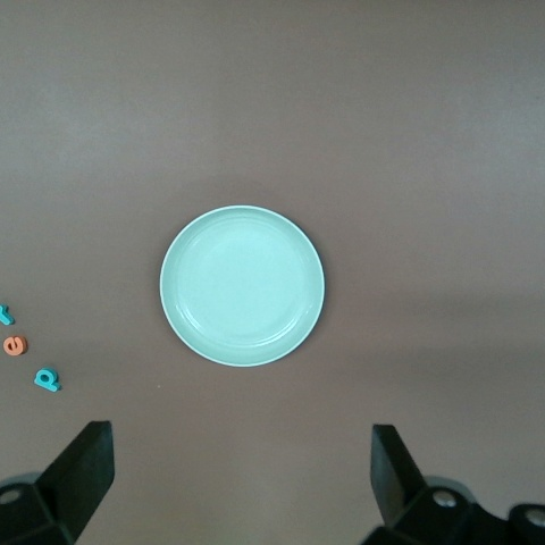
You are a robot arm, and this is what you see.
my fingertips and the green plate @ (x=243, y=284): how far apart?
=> About 0.391 meters from the green plate @ (x=243, y=284).
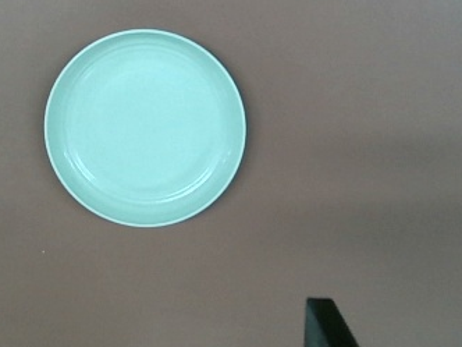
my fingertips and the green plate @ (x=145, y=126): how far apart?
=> About 0.391 meters from the green plate @ (x=145, y=126).
